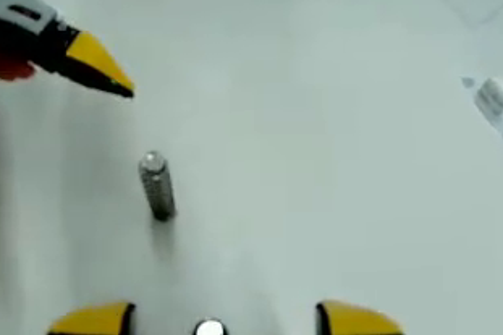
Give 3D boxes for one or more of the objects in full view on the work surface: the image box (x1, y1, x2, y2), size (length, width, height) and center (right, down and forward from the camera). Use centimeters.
silver metal cylinder: [139, 151, 176, 222], [1.3, 1.3, 5.6], [-5.0, 1.5, 18.3] cm

